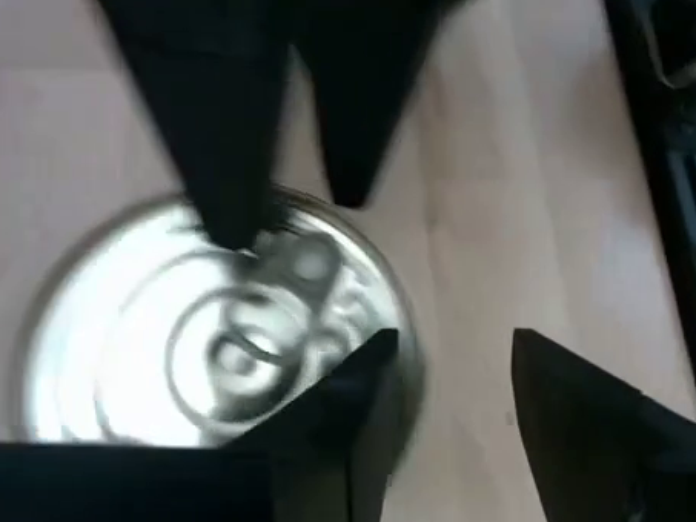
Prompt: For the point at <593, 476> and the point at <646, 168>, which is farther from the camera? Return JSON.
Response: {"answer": "point at <646, 168>"}

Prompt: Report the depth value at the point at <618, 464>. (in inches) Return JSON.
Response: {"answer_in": 2.4}

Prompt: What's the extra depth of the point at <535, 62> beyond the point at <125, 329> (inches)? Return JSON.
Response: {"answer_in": 3.1}

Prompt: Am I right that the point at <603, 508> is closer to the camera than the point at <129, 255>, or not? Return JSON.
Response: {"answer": true}

